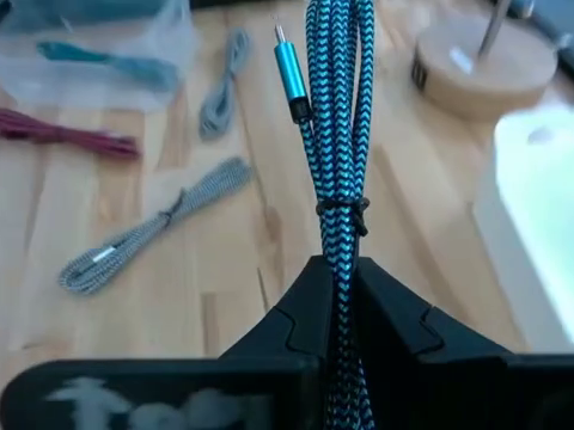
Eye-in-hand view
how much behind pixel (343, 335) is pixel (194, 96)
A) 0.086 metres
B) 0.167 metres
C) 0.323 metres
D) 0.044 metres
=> C
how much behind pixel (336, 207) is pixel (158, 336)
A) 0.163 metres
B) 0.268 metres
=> A
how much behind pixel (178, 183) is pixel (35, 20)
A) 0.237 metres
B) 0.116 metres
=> B
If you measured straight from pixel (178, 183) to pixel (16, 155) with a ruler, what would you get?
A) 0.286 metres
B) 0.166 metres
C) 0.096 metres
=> B
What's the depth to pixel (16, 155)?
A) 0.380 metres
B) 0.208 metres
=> A
